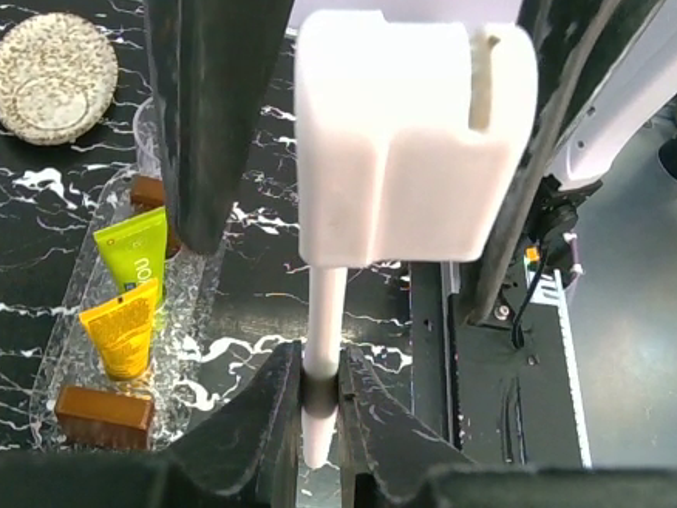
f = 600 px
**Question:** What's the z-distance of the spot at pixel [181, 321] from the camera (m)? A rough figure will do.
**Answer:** 0.48 meters

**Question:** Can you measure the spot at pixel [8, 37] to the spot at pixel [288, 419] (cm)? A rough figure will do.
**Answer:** 62 centimeters

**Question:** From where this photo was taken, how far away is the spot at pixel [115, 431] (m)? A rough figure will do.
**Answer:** 0.39 meters

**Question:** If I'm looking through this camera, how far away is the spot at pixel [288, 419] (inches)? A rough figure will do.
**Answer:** 4 inches

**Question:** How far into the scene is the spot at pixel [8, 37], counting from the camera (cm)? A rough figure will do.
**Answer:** 59 centimeters

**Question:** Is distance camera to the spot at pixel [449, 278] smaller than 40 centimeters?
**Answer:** No

